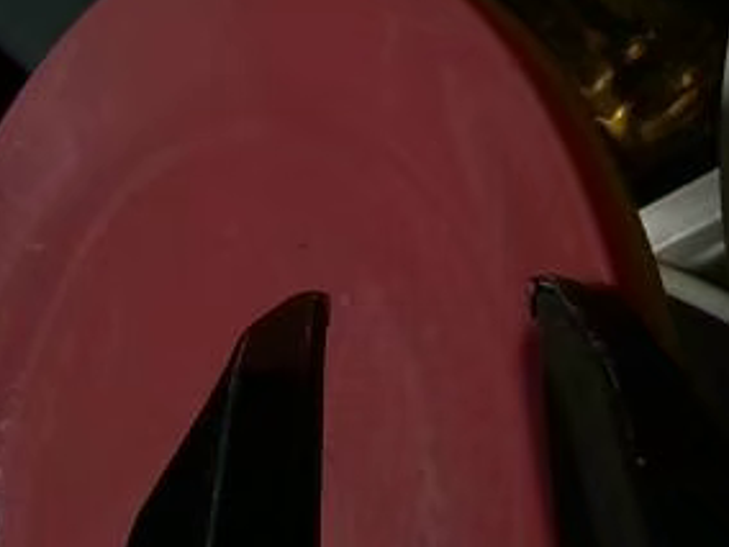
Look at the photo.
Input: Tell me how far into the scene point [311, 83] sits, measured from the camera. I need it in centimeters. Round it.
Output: around 17 centimeters
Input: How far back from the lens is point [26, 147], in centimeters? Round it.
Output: around 24 centimeters
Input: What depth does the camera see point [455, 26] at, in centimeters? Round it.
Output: around 14 centimeters
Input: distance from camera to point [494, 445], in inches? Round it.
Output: around 5 inches
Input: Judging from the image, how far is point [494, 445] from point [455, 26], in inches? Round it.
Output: around 2 inches
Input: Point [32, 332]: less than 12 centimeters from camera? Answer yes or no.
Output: no
